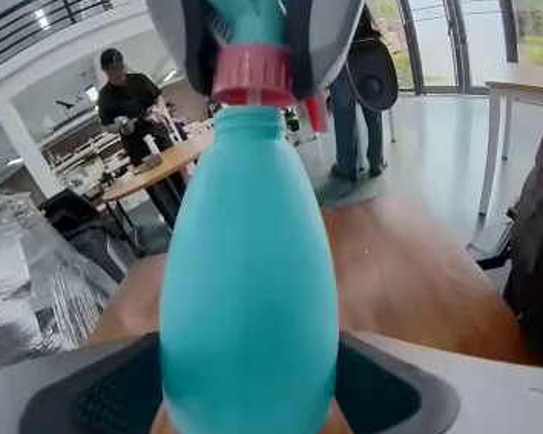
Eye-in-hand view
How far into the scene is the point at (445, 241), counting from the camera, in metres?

0.274 metres

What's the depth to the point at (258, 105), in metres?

0.066 metres

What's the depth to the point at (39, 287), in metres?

0.344 metres

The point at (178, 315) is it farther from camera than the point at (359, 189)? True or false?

false

